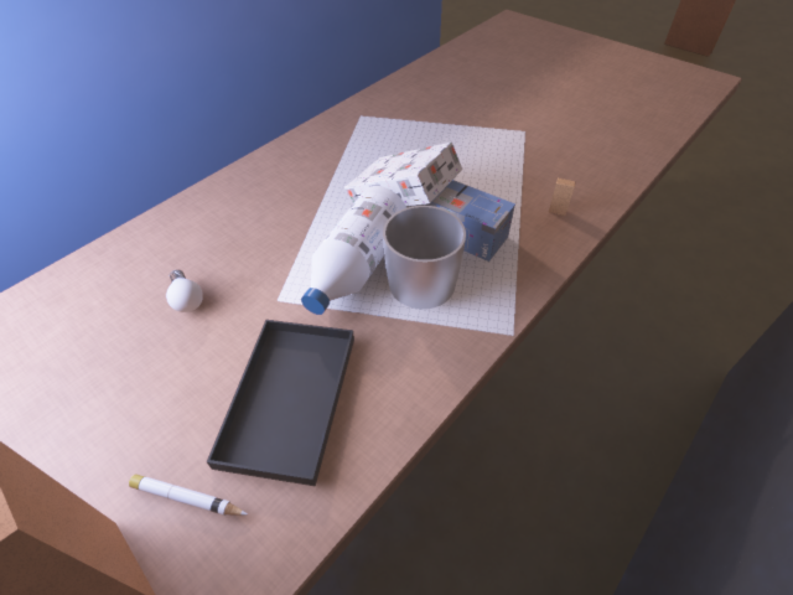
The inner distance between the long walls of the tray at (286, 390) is 9.6 centimeters.
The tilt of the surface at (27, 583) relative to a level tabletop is 90°.
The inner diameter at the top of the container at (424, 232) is 8.5 centimeters.
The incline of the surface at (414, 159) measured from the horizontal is 30°.
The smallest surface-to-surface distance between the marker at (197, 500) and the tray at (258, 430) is 2.4 centimeters.
